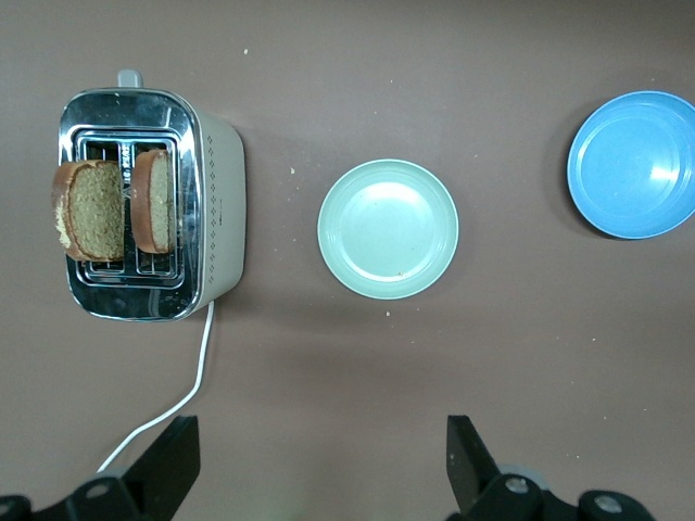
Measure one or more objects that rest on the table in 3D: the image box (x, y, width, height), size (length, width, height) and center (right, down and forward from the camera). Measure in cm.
- mint green plate: [317, 160, 141, 140]; [19.3, 19.2, 1.9]; [5.6, -4.3, 60.8] cm

